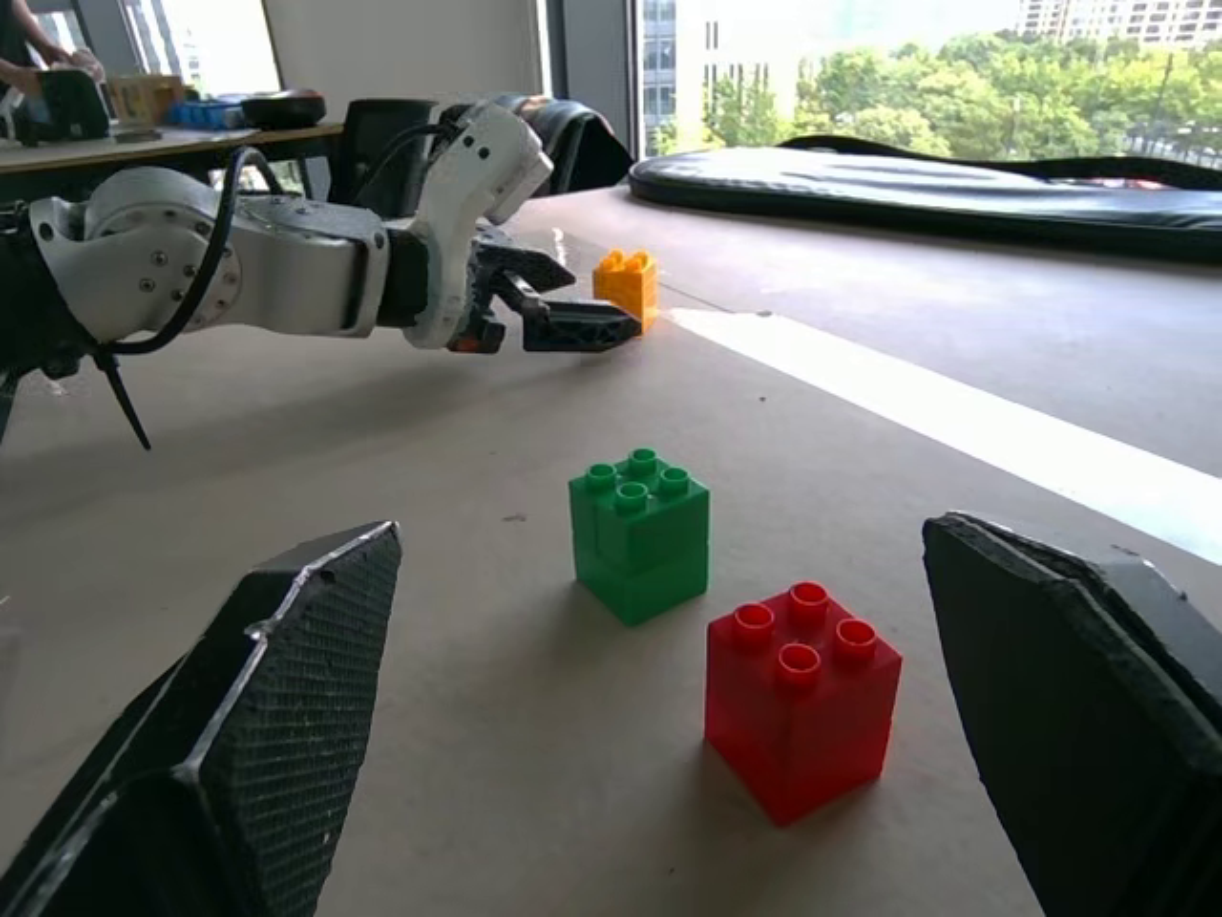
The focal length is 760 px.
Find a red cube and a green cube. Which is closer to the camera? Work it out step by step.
Red cube: at (804, 679), depth ≈ 15.6 cm
Green cube: at (638, 511), depth ≈ 22.0 cm
Depths: 15.6 < 22.0
Closer: red cube
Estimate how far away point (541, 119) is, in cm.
111.1
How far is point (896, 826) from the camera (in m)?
0.17
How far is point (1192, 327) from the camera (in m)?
0.40
